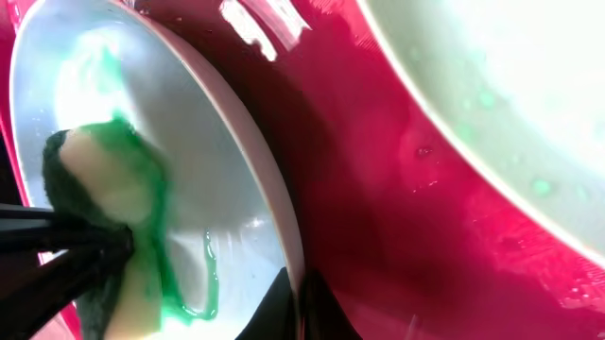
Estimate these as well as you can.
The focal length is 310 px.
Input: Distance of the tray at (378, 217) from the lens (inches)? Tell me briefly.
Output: Roughly 3.3 inches.
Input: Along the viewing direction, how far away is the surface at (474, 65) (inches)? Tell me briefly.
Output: Approximately 2.4 inches.
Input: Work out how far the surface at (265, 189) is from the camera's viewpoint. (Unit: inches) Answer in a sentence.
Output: It's 3.4 inches away.
